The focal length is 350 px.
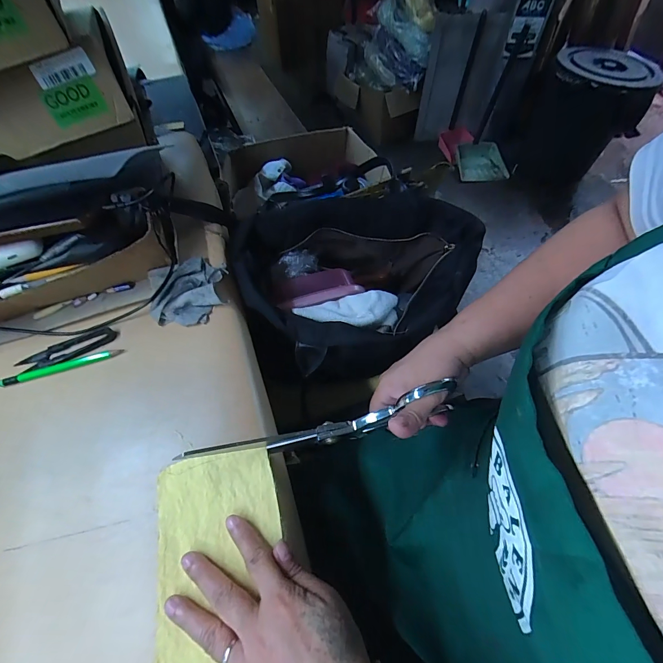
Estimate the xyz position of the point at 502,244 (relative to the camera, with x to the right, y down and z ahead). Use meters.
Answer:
(0.773, -0.392, 1.583)

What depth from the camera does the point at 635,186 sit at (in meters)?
0.267

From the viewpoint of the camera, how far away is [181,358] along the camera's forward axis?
362mm

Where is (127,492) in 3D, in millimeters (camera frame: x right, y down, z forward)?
(-170, 134, 291)

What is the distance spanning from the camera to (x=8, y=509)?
0.285 metres

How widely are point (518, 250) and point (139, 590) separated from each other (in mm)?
1739

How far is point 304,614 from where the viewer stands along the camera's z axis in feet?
0.726

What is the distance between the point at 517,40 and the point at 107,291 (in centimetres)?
202.2

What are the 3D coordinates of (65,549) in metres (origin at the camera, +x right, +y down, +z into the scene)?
(-0.207, 0.170, 0.272)

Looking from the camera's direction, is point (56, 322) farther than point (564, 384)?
Yes

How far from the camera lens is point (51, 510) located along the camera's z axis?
285 millimetres

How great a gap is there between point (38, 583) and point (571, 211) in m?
2.217

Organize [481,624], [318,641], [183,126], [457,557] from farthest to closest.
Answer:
1. [183,126]
2. [457,557]
3. [481,624]
4. [318,641]

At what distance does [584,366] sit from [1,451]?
448 millimetres

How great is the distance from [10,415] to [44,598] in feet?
0.540

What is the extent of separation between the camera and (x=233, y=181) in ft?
2.968

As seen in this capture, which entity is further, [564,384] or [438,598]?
[438,598]

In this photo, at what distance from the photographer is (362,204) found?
515 mm

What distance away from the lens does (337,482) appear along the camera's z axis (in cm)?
42.2

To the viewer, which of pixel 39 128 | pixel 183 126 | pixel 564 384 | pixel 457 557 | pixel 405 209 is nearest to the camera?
pixel 564 384

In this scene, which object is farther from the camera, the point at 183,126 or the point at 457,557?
the point at 183,126

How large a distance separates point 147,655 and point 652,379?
1.135 feet

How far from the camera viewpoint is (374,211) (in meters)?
0.517
